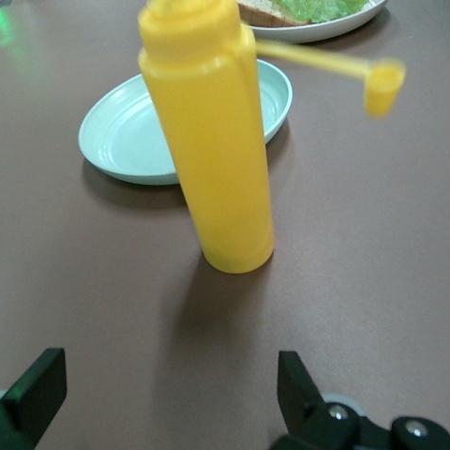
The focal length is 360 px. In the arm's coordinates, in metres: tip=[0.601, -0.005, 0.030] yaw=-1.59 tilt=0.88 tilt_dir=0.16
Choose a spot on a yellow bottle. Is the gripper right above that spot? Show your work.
Yellow bottle: pixel (198, 60)
Where the gripper would land: (190, 381)
Gap right in the image ≈ 0.035 m
Gap up in the image ≈ 0.061 m
Image right, in the arm's axes = (cos(yaw), sin(yaw)) = (cos(-1.59), sin(-1.59)) = (-0.019, -1.000)
Image up, in the arm's axes = (-sin(yaw), cos(yaw)) = (1.000, -0.019)
Move = gap right * image right + gap up * image up = 0.035 * (-0.019, -1.000) + 0.061 * (1.000, -0.019) = (0.060, -0.036) m
Goal = tip + move = (0.601, -0.005) + (0.060, -0.036) = (0.661, -0.041) m
Length of the move = sqrt(0.060^2 + (-0.036)^2) = 0.070 m
Lined up (within 0.02 m)? 0.070 >= 0.02, so no
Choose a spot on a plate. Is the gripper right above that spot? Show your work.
Plate: pixel (120, 135)
Where the gripper would land: (190, 381)
Gap right in the image ≈ -0.070 m
Gap up in the image ≈ 0.239 m
Image right, in the arm's axes = (cos(yaw), sin(yaw)) = (cos(-1.59), sin(-1.59)) = (-0.019, -1.000)
Image up, in the arm's axes = (-sin(yaw), cos(yaw)) = (1.000, -0.019)
Move = gap right * image right + gap up * image up = -0.070 * (-0.019, -1.000) + 0.239 * (1.000, -0.019) = (0.240, 0.065) m
Goal = tip + move = (0.601, -0.005) + (0.240, 0.065) = (0.841, 0.060) m
Length of the move = sqrt(0.240^2 + 0.065^2) = 0.249 m
Lined up (within 0.02 m)? 0.249 >= 0.02, so no
